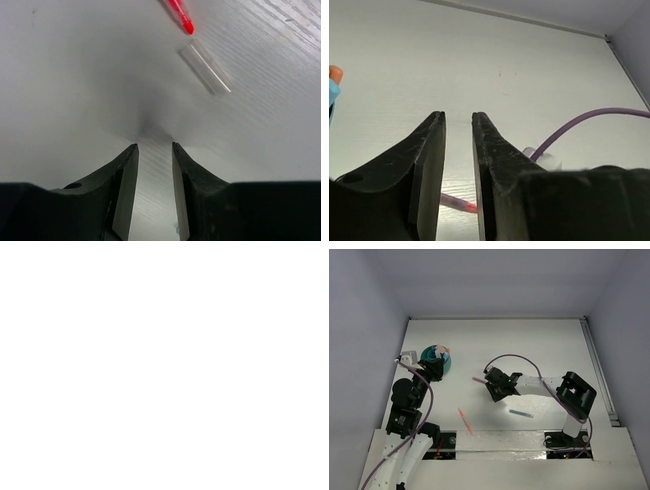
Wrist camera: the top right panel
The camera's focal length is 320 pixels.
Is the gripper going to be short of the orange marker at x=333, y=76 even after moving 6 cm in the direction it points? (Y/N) Y.
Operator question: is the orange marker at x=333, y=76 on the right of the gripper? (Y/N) N.
